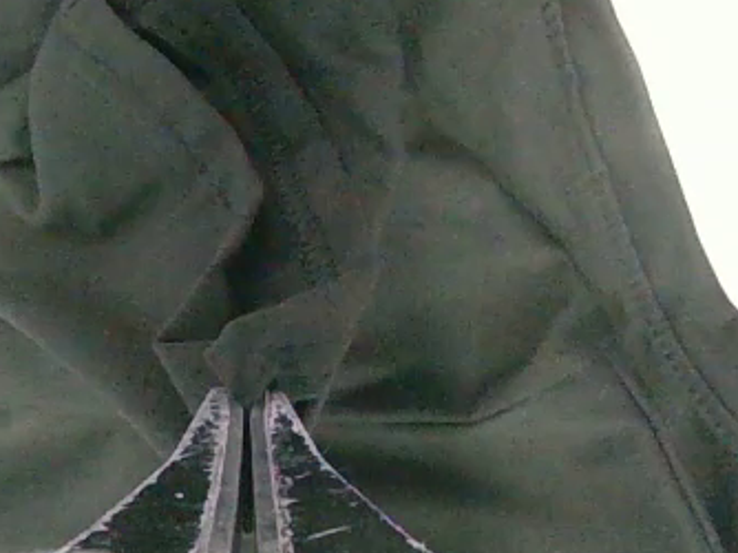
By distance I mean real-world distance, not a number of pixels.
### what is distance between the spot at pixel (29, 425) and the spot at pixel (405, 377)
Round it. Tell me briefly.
The distance is about 12 cm.

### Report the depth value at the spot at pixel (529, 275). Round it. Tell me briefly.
Around 23 cm.

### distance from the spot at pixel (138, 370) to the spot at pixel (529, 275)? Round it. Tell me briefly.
Around 11 cm, point to point.

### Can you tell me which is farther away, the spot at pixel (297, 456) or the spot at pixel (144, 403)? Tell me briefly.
The farther one is the spot at pixel (144, 403).

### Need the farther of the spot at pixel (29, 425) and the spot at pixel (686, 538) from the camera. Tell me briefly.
I'd go with the spot at pixel (29, 425).

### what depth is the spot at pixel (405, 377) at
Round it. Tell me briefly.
Roughly 24 cm.

